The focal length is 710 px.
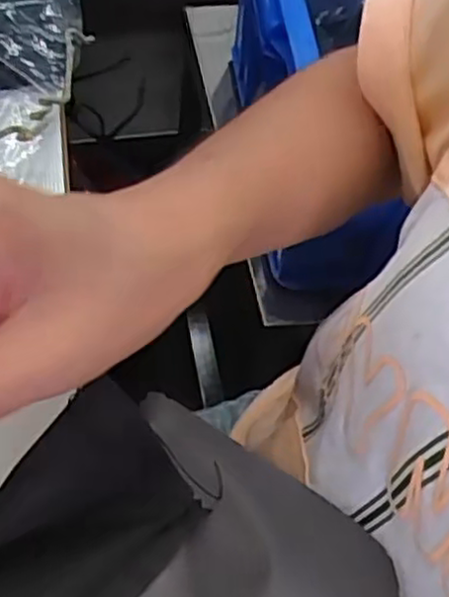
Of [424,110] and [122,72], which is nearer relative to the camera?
[424,110]

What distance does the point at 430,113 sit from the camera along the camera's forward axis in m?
0.306

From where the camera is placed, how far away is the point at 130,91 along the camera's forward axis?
1.162m

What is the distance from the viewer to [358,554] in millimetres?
233

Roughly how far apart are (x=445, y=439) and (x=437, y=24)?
173 mm

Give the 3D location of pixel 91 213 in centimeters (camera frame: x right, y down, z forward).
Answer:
(-3.5, -2.2, 18.3)

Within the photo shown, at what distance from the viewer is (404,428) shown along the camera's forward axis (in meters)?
0.210

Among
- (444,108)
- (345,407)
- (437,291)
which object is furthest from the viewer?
(444,108)

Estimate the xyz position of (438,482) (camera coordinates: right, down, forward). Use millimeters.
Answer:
(57, 50, 197)

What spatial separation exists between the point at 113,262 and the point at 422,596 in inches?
5.18

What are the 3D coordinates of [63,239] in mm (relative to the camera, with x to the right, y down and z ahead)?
(-39, -14, 168)

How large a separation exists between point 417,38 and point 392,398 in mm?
161

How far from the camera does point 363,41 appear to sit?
0.304m

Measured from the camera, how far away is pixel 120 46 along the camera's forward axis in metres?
1.167

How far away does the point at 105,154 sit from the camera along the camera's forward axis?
3.316 feet

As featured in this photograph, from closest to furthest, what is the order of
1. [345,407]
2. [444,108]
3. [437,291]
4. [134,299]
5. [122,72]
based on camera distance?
[134,299]
[437,291]
[345,407]
[444,108]
[122,72]

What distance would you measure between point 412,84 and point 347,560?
7.52 inches

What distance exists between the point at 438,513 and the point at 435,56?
18.3cm

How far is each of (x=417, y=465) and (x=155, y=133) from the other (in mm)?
910

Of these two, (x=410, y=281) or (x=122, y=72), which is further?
(x=122, y=72)

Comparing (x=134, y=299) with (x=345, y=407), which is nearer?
(x=134, y=299)

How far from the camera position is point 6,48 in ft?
1.140

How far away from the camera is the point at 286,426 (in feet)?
1.006
